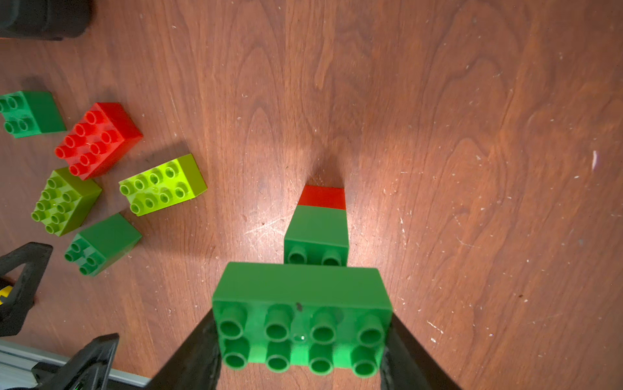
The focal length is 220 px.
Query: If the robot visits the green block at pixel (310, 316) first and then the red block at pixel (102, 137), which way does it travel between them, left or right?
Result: Left.
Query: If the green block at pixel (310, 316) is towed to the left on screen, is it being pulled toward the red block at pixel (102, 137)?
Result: Yes.
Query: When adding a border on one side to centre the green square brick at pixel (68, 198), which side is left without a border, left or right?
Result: Right.
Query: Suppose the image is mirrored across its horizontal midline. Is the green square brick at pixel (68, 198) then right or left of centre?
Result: Left.
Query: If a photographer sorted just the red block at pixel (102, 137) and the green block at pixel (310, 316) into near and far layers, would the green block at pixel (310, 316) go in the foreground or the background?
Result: The foreground.
